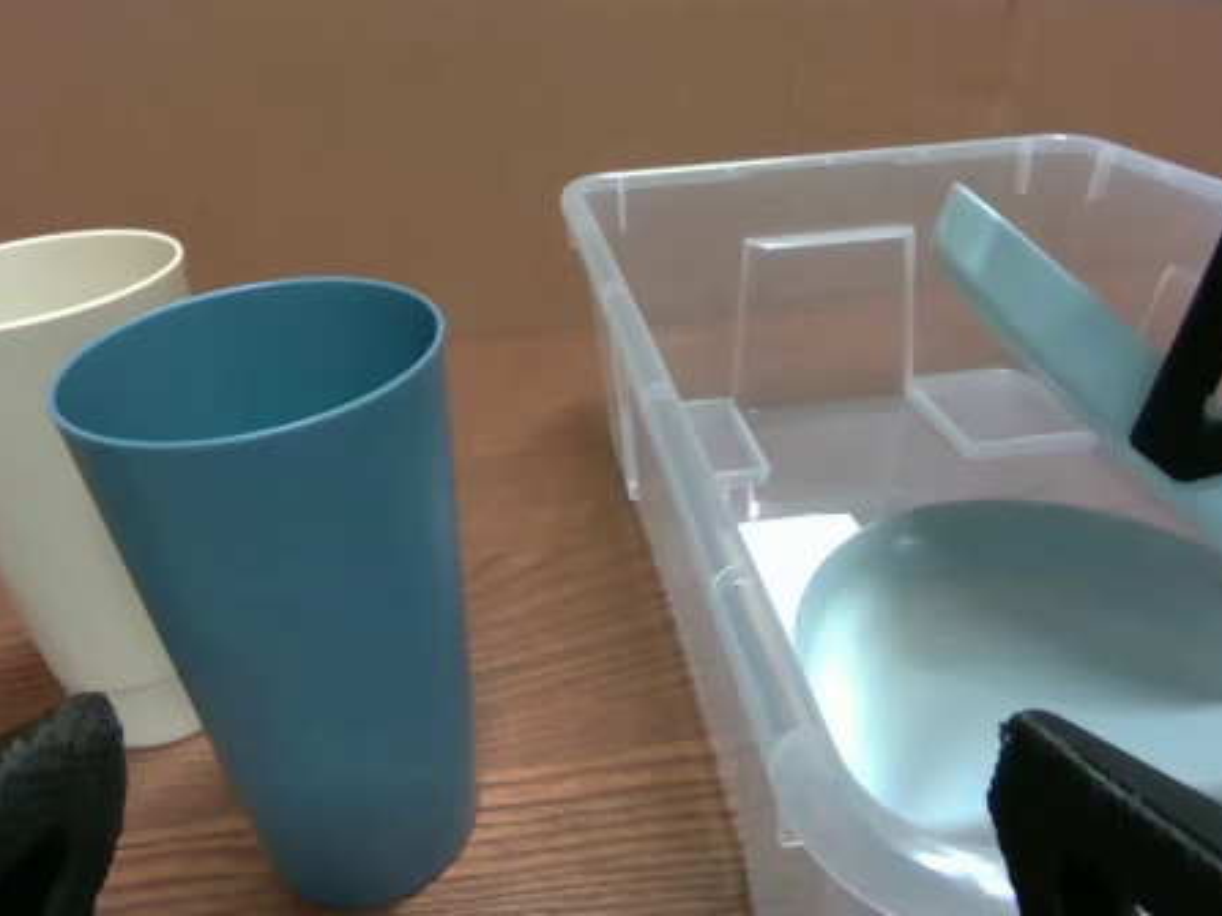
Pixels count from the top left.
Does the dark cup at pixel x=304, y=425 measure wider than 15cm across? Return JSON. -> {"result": false}
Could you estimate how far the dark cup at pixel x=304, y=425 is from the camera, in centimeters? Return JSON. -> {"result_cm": 17.3}
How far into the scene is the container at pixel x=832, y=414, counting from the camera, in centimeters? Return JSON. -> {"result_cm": 49.0}
